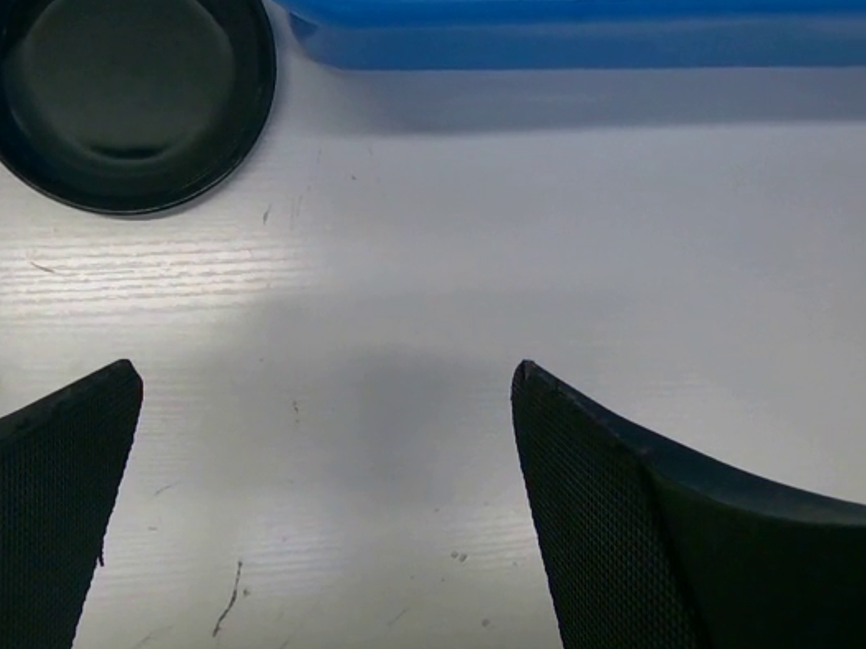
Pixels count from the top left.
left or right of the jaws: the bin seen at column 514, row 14 Right.
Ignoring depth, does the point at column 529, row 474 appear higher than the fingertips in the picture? No.
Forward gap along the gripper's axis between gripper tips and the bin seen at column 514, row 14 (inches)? Approx. 4.8 inches.
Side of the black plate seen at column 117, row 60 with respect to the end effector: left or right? Left.
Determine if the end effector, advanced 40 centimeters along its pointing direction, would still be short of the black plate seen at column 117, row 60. No.
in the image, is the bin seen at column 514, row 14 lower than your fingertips No.
